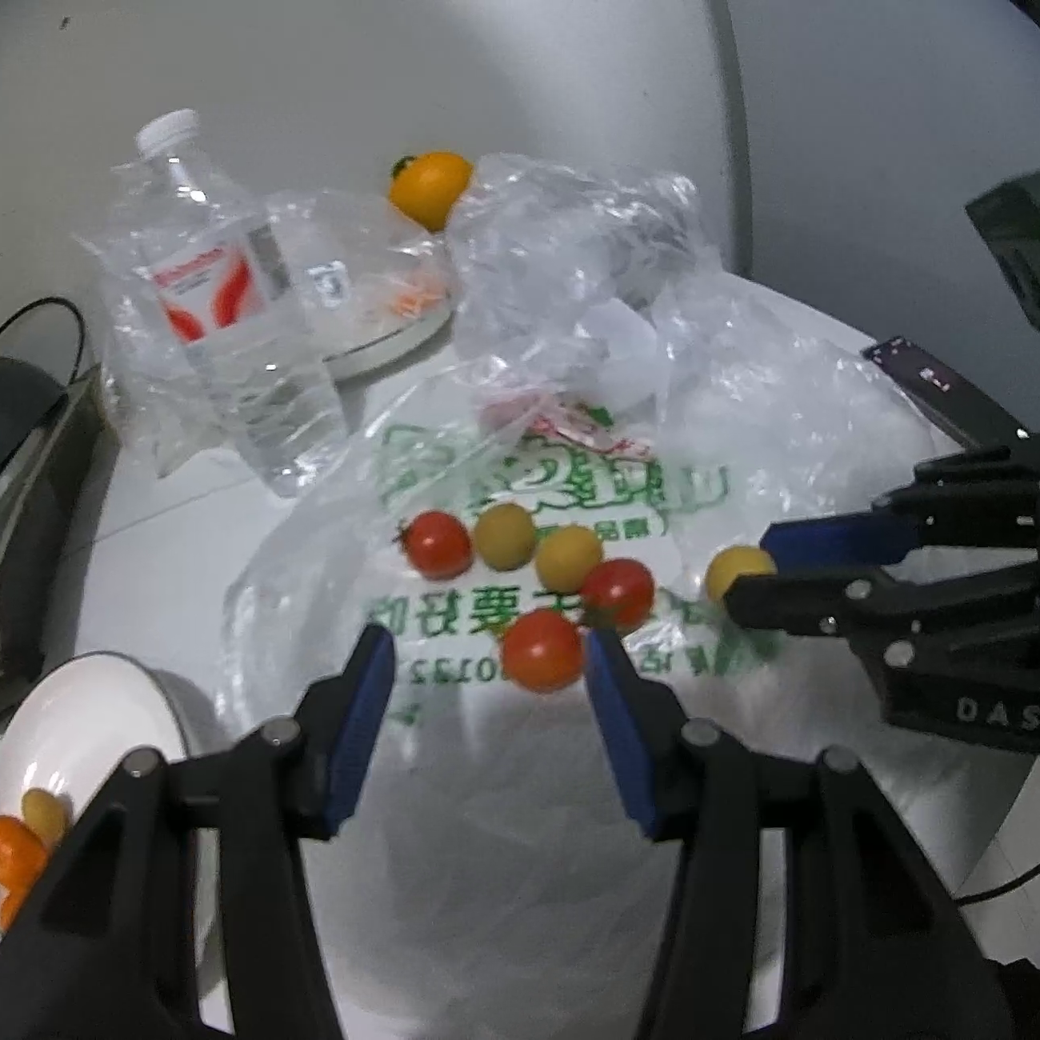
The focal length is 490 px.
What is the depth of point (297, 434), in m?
0.253
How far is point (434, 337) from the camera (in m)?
0.383
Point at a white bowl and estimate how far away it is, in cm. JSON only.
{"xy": [95, 709], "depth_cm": 16.7}
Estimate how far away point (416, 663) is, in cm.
18.3
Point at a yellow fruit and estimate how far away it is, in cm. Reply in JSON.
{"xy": [570, 550], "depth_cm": 18.0}
